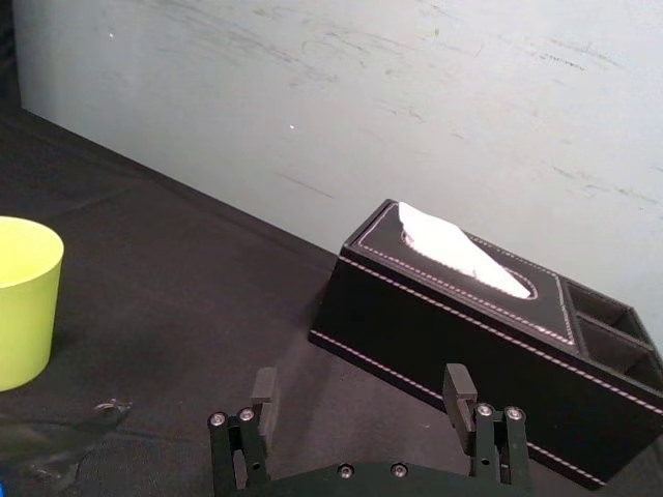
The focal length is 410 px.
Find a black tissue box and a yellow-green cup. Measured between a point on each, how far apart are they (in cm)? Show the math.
Black tissue box: pixel (455, 301), depth ~ 27.3 cm
Yellow-green cup: pixel (22, 301), depth ~ 19.7 cm
Difference in the image plane ~ 23.3 cm
Depth difference = 27.3 - 19.7 = 7.6 cm
Straight-line distance = sqrt(difference in the image plane**2 + depth difference**2) = sqrt(23.3**2 + 7.6**2) = 24.5 cm
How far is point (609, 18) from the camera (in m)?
0.493
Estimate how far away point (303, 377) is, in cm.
30.3
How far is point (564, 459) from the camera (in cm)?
28.9
